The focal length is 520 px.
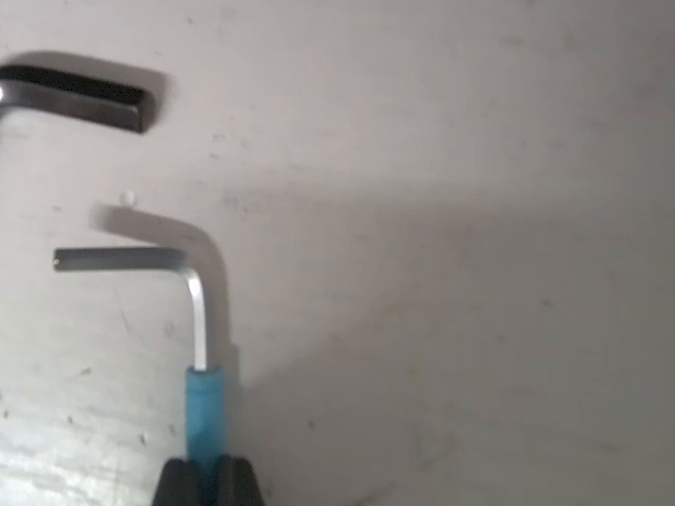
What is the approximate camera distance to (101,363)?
0.096 metres

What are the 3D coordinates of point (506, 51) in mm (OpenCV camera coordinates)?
(28, -33, 98)

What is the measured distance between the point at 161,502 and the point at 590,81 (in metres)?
0.095

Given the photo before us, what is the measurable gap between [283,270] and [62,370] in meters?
0.047

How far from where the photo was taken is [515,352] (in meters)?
0.103

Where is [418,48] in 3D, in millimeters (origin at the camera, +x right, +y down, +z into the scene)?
(14, -34, 96)

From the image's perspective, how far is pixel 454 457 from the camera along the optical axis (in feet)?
0.340

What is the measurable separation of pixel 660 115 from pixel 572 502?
6.2 centimetres

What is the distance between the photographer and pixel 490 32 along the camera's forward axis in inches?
3.84

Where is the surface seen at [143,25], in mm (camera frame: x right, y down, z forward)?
(-36, -40, 91)

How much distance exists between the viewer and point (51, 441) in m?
0.096

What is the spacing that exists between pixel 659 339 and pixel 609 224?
0.019 metres

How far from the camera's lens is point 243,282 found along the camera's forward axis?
97mm

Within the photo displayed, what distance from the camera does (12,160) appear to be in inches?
3.55

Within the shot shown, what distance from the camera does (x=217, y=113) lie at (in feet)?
0.307

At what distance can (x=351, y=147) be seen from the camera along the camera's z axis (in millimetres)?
97

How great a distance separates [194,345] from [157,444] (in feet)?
0.063

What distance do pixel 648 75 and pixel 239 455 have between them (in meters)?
0.093
